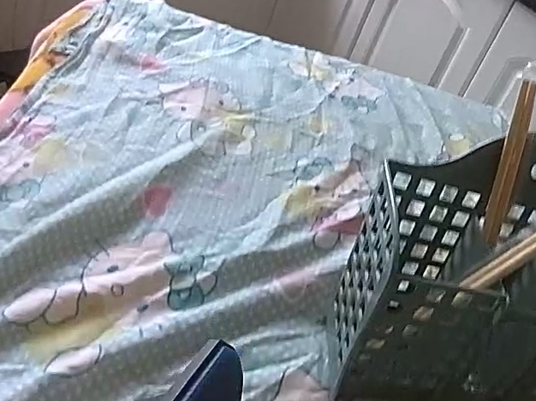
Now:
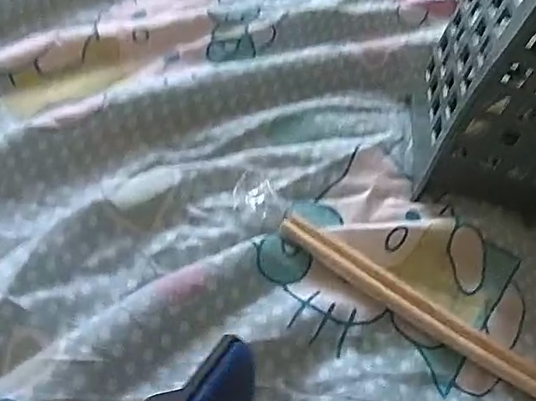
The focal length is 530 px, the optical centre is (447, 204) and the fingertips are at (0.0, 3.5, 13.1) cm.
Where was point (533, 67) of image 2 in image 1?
[407, 303]
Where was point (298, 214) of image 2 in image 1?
out of view
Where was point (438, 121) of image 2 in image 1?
[344, 342]
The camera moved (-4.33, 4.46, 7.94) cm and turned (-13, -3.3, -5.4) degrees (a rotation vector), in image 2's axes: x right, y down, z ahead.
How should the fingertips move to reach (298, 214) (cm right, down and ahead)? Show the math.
Same point in image 1: out of view, so can't triangulate
Depth ≈ 18.4 cm
Right of the camera ≈ -5.4 cm
Down from the camera ≈ 0.4 cm
From the fingertips = (right, down, depth) − fingertips = (-5.4, 0.4, 18.4) − (0.0, 3.5, 13.1) = (-5.4, -3.1, 5.3) cm
Would the fingertips close on that exact spot? no
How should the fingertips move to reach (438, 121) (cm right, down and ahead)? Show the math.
Same point in image 1: (344, 342)
Lens distortion: too large to triangulate
Depth ≈ 21.9 cm
Right of the camera = (x − centre x) × depth ÷ focal length = (438 − 447) × 21.9 ÷ 530 = -0.4 cm
Down from the camera = (y − centre y) × depth ÷ focal length = (121 − 204) × 21.9 ÷ 530 = -3.4 cm
From the fingertips = (right, down, depth) − fingertips = (-0.4, -3.4, 21.9) − (0.0, 3.5, 13.1) = (-0.4, -6.9, 8.8) cm
Would the fingertips close on that exact spot? no
